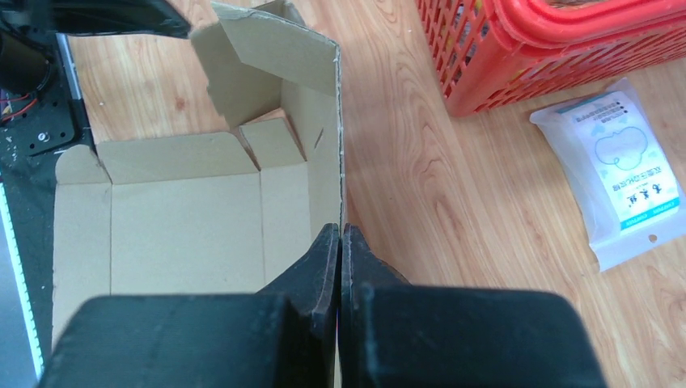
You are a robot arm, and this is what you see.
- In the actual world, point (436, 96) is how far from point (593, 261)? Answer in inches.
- about 9.3 inches
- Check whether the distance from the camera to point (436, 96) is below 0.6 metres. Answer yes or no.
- yes
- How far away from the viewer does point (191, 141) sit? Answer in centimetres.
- about 36.3 centimetres
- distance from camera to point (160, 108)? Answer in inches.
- about 16.2 inches
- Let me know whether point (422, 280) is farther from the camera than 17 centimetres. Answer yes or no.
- yes
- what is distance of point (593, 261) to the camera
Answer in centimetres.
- about 35.4 centimetres
